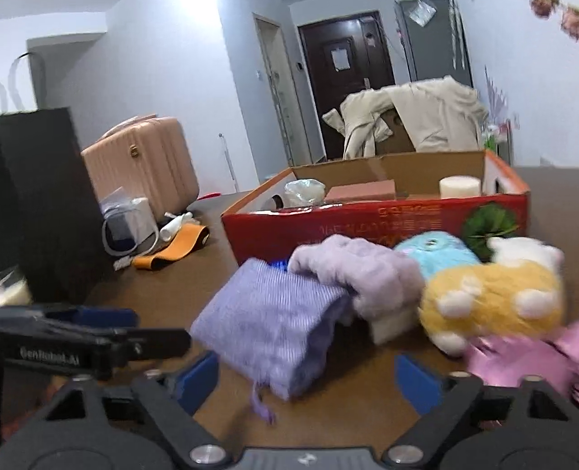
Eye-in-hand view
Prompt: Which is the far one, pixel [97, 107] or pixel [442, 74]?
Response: pixel [97, 107]

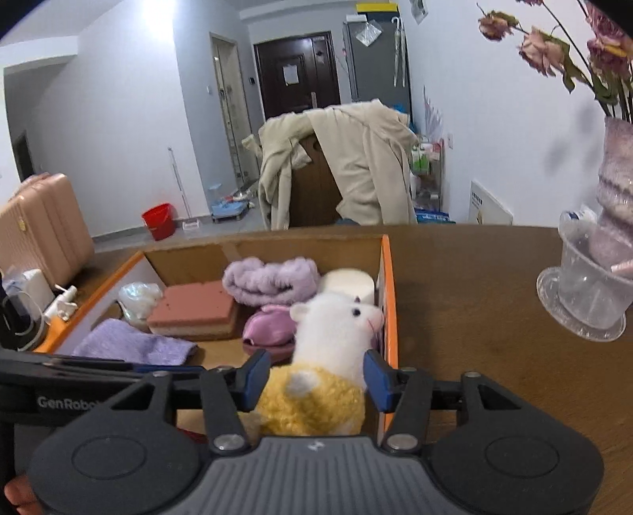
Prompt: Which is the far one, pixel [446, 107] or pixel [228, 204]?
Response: pixel [228, 204]

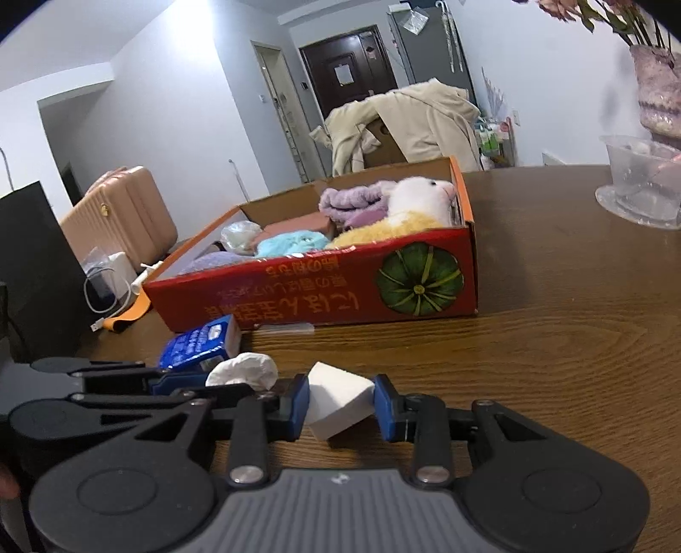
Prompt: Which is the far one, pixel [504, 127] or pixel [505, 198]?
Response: pixel [504, 127]

